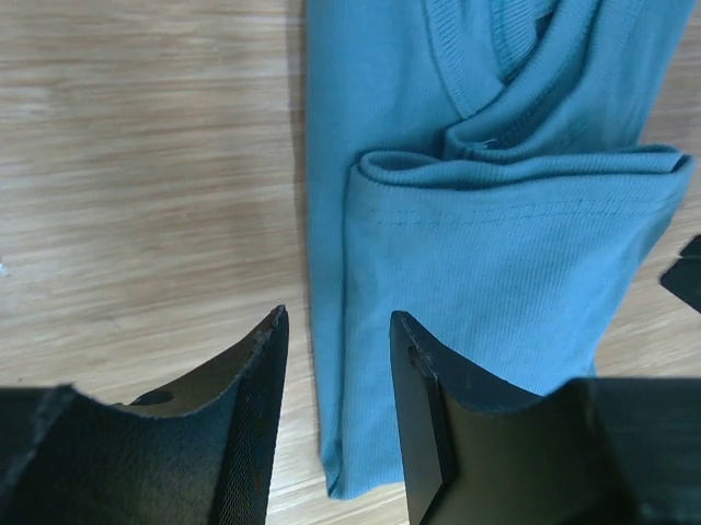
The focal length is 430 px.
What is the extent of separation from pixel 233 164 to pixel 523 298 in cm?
11.9

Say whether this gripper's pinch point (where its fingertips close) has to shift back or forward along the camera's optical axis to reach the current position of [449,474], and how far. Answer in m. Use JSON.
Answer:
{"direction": "back", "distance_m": 0.083}

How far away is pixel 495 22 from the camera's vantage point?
0.496 feet

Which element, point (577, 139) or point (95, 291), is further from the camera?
point (577, 139)

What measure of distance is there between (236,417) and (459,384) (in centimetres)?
4.1

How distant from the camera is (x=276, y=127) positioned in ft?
0.482

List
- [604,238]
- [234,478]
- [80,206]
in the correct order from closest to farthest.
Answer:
1. [234,478]
2. [80,206]
3. [604,238]

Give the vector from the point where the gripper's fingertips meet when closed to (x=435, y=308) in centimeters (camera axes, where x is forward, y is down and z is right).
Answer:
(2.2, -0.1, 3.7)

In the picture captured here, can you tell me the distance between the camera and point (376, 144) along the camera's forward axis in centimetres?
15.0

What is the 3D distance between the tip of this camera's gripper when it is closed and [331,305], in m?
0.024

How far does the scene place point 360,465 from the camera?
19.4 cm

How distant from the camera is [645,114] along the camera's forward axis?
19.1 cm

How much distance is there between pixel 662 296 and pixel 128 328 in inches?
11.42

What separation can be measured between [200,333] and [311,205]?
0.215 ft

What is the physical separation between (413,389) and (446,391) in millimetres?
21

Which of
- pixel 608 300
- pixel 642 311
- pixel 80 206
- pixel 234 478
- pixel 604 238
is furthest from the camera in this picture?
pixel 642 311

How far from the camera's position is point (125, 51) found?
124mm

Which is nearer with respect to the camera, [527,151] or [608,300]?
[527,151]

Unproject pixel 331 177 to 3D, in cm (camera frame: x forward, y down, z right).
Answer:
(15.1, -3.1, -0.7)

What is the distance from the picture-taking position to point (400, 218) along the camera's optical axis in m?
0.150

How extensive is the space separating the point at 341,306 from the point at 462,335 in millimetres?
51

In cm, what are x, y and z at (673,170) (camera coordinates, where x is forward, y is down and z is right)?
(15.1, -3.4, 11.4)

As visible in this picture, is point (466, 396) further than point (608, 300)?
No

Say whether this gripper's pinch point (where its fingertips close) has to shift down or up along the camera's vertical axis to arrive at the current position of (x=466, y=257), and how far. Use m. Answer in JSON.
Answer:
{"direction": "up", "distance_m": 0.021}

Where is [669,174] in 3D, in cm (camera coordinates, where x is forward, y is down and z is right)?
(14.8, -3.2, 11.1)

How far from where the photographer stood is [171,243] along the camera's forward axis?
0.489 ft

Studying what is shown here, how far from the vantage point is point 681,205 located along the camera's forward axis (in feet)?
0.769
